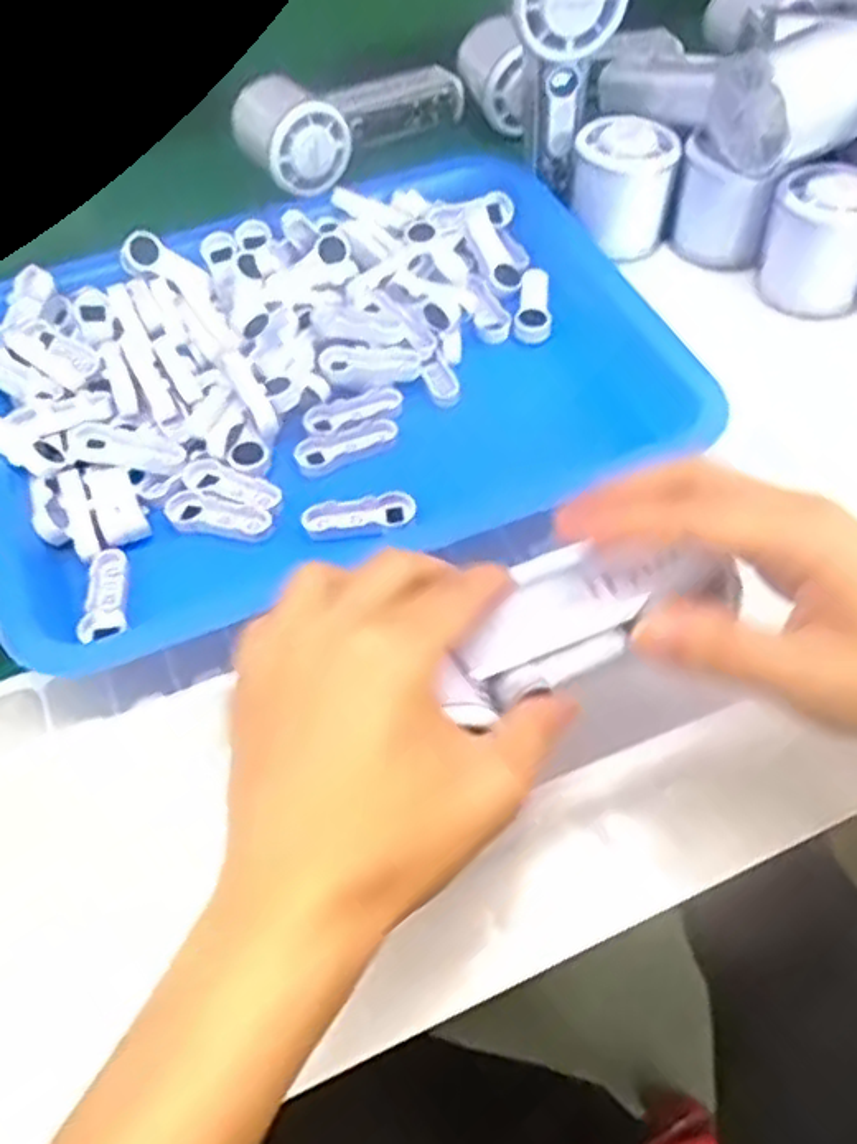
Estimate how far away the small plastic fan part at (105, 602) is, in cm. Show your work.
Opposite edges: (103, 550), (100, 639)
True size ~ 3.8 cm
Size in the image = sqrt((103 - 100)**2 + (639 - 550)**2) = 89 px
Focal length ~ 920 px
Depth = focal length * true size / size in the image = 920 * 3.8 / 89 = 39.3 cm
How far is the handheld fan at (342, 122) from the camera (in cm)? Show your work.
Opposite edges: (231, 128), (464, 113)
True size ~ 14.5 cm
Size in the image = sqrt((464 - 231)**2 + (128 - 113)**2) = 233 px
Depth = focal length * true size / size in the image = 920 * 14.5 / 233 = 57.3 cm
